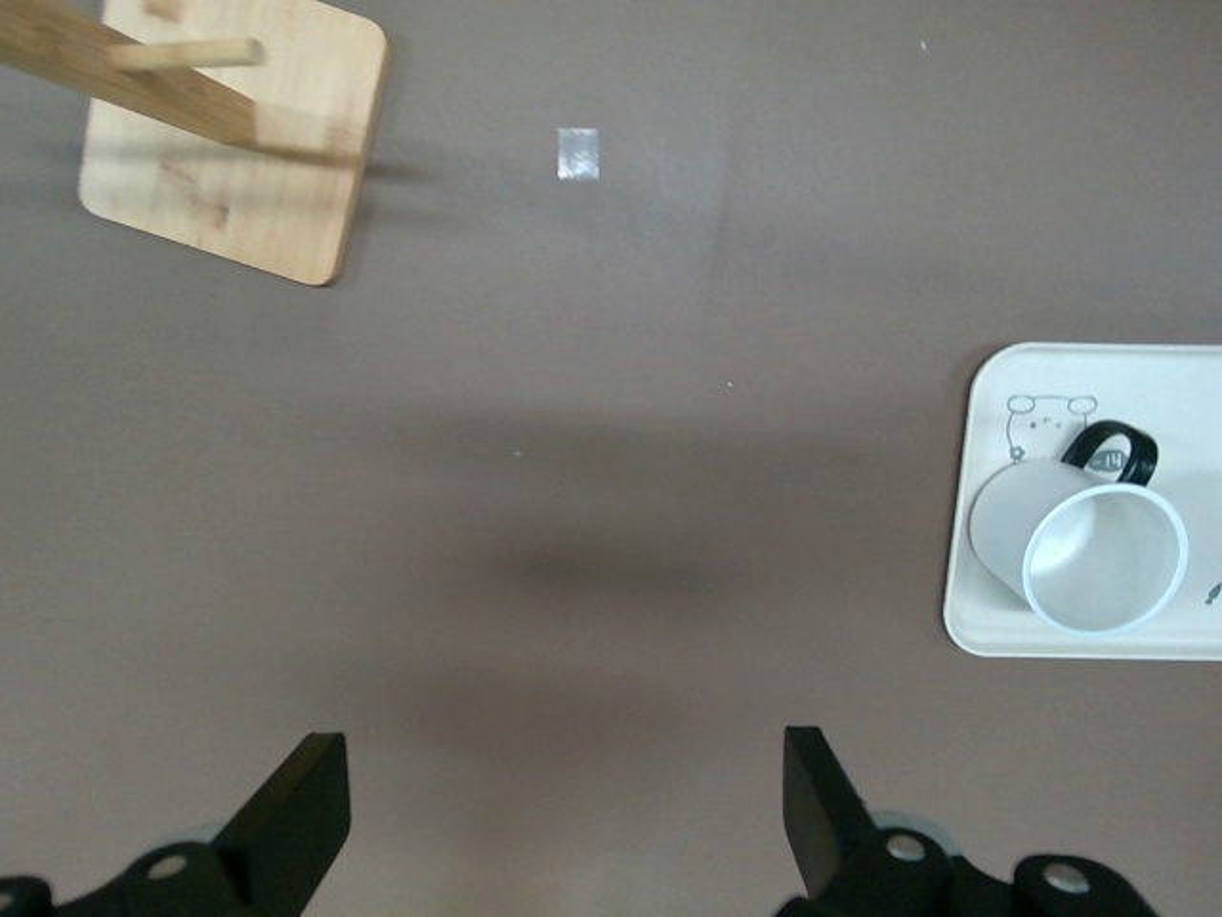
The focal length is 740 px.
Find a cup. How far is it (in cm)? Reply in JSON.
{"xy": [1093, 553], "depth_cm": 49.2}
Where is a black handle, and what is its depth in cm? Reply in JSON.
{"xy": [1142, 449], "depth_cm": 42.4}
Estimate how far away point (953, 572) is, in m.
0.508
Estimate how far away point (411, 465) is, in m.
0.498
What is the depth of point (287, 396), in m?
0.488
